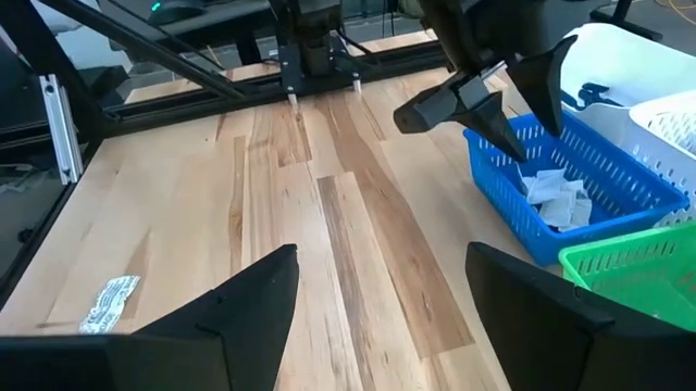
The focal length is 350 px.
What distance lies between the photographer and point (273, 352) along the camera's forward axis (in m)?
0.082

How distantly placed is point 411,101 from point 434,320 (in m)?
0.171

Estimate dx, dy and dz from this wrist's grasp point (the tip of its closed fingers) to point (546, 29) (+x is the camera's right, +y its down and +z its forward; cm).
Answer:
(10.6, -12.0, 10.5)

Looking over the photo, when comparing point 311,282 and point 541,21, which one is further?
point 311,282

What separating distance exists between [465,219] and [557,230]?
0.258 feet

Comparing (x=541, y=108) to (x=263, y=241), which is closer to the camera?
(x=541, y=108)

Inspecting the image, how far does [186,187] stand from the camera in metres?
0.437

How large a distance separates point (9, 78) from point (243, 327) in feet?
6.728

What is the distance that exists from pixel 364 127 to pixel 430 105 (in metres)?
0.239

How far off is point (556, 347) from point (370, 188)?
0.332m

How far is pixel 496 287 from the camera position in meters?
0.088

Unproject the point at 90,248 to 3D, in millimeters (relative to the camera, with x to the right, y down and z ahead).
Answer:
(-285, 57, 377)

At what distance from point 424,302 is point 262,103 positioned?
0.425m

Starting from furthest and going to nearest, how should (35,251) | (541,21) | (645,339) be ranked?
(35,251) > (541,21) > (645,339)

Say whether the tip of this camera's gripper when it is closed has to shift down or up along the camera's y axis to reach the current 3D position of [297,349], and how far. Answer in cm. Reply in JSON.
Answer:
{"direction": "down", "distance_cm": 10.0}

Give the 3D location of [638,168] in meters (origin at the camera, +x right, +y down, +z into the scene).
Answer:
(0.234, -0.022, 0.288)

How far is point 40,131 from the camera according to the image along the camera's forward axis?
554 millimetres

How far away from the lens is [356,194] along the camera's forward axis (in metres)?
0.391

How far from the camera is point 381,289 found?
30.1 centimetres

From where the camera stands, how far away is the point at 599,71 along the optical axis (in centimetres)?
46.3

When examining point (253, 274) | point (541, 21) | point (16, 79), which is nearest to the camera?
point (253, 274)

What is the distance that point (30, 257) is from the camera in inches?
14.80

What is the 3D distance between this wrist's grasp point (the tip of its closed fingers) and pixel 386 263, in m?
0.215

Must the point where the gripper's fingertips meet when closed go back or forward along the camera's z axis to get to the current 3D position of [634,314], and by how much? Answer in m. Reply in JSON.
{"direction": "back", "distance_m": 0.046}

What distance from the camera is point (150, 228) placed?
1.277 ft

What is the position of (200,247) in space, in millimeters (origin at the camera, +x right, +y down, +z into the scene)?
(-158, 53, 360)

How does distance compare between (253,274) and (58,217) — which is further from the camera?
(58,217)
